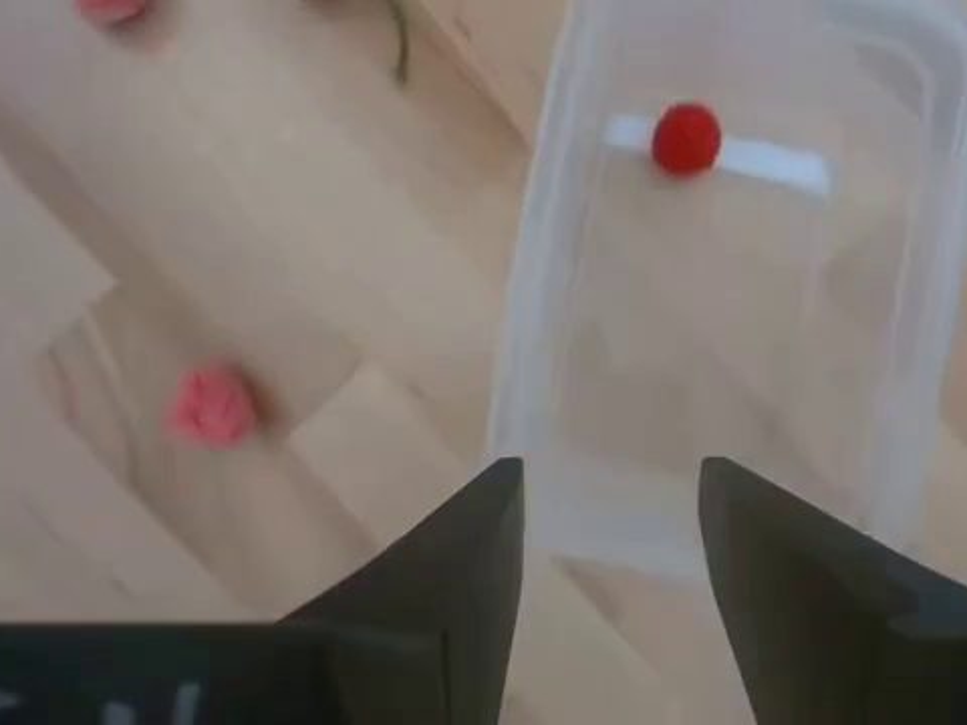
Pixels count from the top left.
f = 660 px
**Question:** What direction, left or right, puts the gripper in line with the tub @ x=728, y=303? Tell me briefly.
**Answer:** I'd say right.

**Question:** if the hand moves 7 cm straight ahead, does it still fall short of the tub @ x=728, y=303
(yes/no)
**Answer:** Yes

